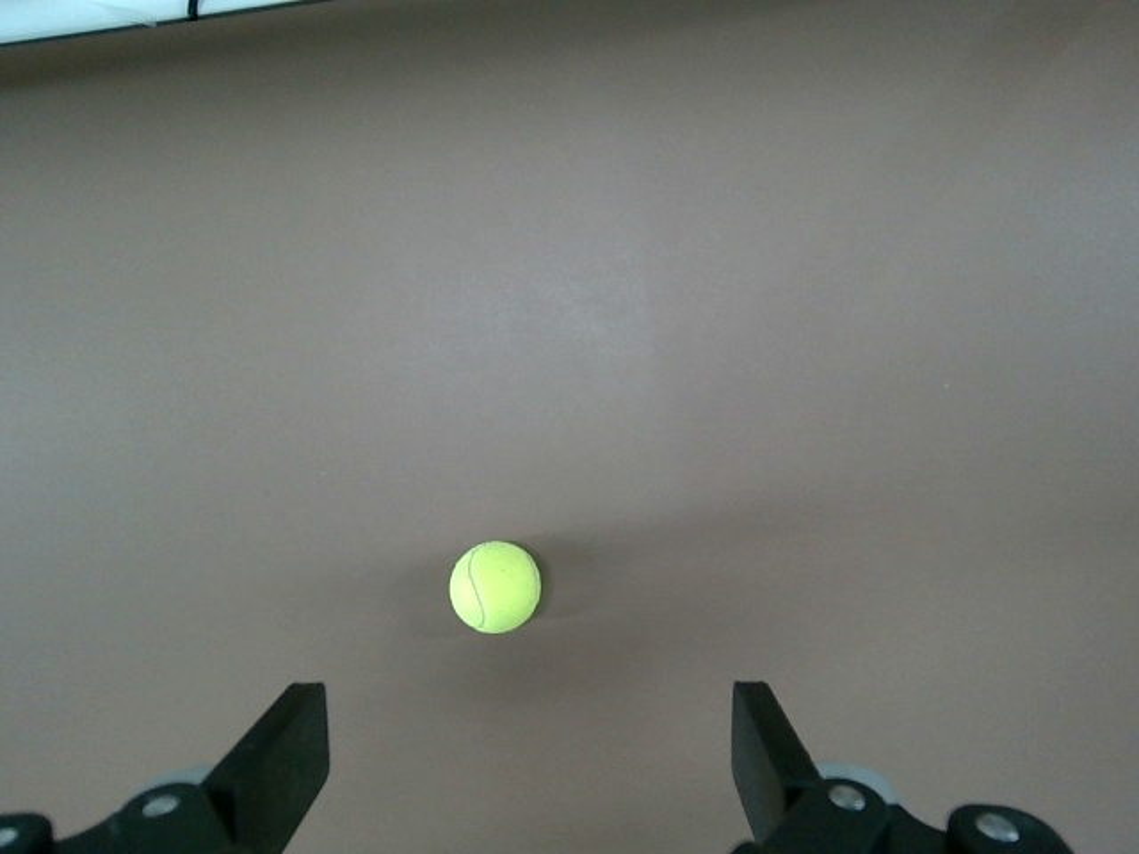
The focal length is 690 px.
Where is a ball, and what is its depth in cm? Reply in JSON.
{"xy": [495, 584], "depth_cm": 48.5}
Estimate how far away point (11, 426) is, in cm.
53.1
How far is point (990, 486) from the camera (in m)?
0.540
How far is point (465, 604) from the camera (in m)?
0.488
